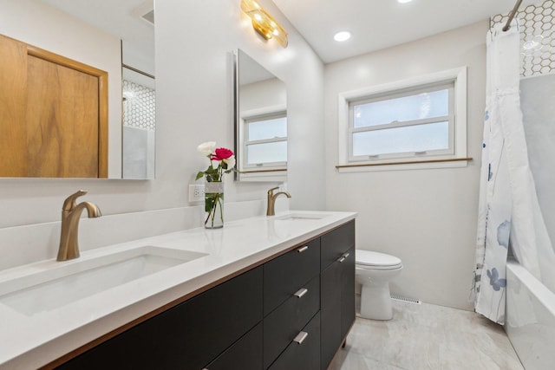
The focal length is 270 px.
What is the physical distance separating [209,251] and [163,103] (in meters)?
0.73

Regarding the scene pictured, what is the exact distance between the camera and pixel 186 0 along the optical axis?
129 centimetres

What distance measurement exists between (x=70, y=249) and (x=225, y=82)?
114cm

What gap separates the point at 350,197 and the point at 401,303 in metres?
1.08

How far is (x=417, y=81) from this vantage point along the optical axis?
97.9 inches

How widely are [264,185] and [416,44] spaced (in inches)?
80.0

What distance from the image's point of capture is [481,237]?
2094mm

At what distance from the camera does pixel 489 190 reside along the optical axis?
204 centimetres

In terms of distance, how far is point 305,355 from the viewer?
1.12 meters

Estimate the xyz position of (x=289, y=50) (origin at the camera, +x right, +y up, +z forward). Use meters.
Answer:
(0.10, 1.14, 2.25)

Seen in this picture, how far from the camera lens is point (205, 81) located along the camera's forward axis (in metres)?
1.40

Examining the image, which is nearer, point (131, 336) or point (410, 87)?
point (131, 336)

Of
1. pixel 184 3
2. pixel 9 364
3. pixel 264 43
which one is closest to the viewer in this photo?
pixel 9 364

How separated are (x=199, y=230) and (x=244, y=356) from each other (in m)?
0.63

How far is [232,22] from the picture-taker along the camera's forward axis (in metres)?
1.60

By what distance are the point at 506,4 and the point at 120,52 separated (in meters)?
2.72

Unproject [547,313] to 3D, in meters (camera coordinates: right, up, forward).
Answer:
(1.36, -0.65, 1.34)

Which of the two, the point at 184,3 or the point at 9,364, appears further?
the point at 184,3

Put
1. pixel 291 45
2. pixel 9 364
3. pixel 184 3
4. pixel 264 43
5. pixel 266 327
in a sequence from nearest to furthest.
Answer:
pixel 9 364, pixel 266 327, pixel 184 3, pixel 264 43, pixel 291 45

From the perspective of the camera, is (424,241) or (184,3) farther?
(424,241)

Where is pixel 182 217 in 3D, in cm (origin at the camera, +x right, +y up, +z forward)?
(-44, -15, 123)

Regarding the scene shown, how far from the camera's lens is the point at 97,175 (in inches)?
35.9

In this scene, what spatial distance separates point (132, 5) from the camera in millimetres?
1030
